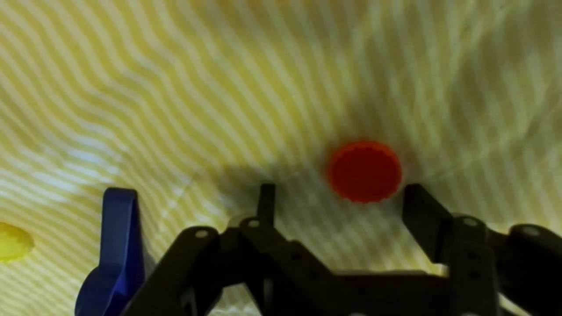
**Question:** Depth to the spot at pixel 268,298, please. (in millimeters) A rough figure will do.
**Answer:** From where the picture was taken, the spot at pixel 268,298 is about 102 millimetres away.

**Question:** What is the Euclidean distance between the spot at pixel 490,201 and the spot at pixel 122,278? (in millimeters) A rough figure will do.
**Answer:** Measured in 3D, the distance from the spot at pixel 490,201 to the spot at pixel 122,278 is 183 millimetres.

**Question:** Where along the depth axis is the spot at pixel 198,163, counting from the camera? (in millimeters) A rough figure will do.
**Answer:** The spot at pixel 198,163 has a depth from the camera of 145 millimetres.

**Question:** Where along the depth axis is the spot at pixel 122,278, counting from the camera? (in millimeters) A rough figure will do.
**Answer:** The estimated depth of the spot at pixel 122,278 from the camera is 167 millimetres.

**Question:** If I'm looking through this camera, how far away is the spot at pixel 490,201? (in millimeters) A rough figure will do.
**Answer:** The spot at pixel 490,201 is at a depth of 146 millimetres.

